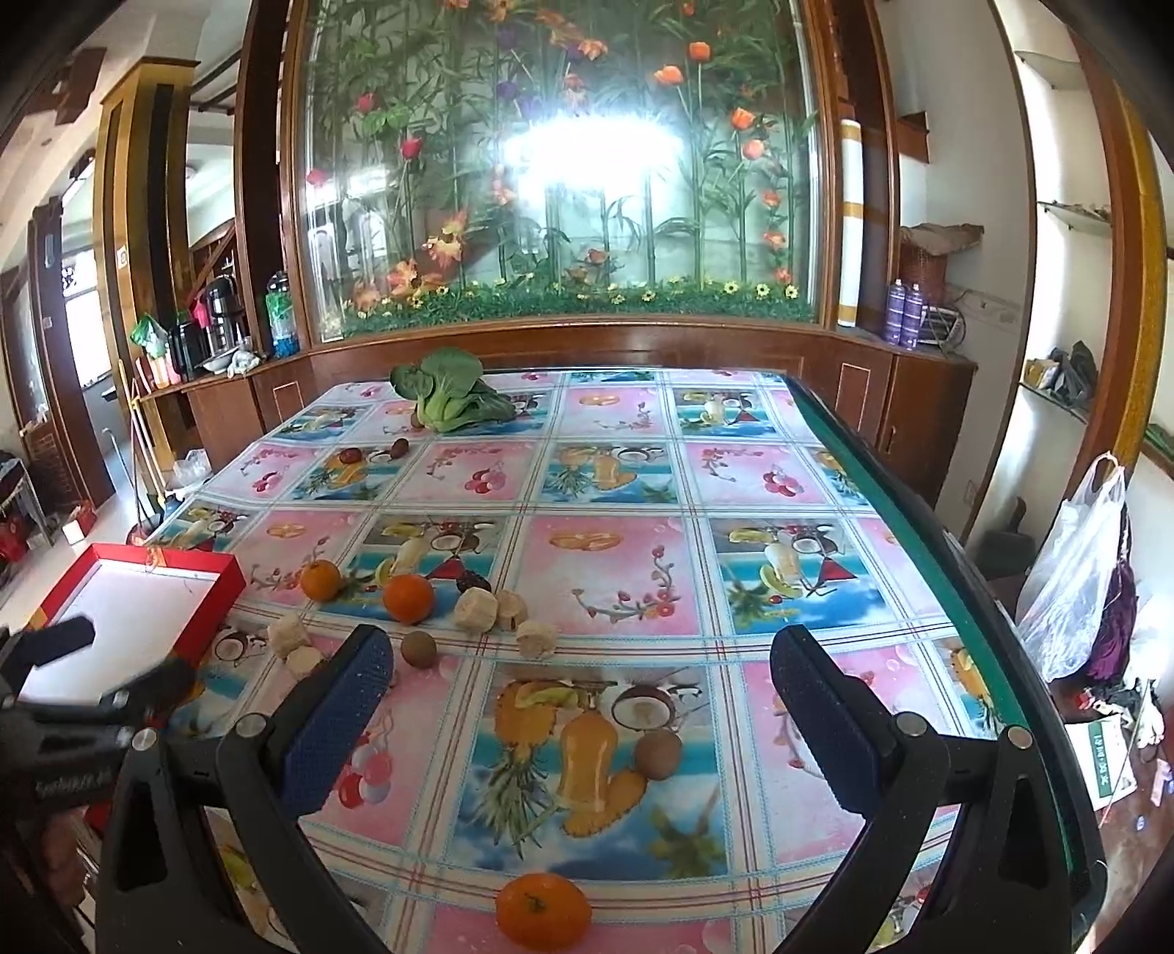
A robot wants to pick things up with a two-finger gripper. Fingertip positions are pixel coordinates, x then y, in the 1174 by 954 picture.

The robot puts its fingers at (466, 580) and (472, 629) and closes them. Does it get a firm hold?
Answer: No

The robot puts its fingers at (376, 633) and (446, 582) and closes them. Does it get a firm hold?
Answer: Yes

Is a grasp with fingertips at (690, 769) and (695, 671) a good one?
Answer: No

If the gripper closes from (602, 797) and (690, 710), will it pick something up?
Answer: Yes

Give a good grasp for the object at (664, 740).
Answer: [[612, 751], [700, 767]]

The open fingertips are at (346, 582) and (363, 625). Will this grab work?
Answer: No

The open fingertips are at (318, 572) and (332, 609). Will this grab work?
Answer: Yes

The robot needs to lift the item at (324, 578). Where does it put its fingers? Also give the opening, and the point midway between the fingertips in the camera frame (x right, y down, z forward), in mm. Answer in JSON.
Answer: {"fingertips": [[284, 601], [365, 574]], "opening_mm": 70, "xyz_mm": [-190, 68, 290]}

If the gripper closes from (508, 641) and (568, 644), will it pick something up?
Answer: Yes

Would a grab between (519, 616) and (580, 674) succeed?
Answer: No

